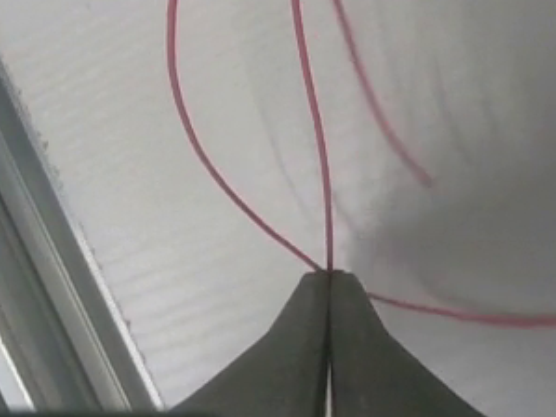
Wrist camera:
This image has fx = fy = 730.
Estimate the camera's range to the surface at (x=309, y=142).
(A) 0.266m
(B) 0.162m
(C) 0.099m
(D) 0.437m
(B) 0.162m
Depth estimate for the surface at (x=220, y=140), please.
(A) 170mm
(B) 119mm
(A) 170mm
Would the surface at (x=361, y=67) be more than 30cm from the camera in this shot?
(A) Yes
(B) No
(B) No
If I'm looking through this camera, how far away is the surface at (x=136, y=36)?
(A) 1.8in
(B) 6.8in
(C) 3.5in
(B) 6.8in
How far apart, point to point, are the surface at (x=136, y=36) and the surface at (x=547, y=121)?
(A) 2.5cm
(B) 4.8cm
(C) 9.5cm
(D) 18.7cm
(C) 9.5cm
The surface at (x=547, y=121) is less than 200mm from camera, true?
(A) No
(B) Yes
(B) Yes
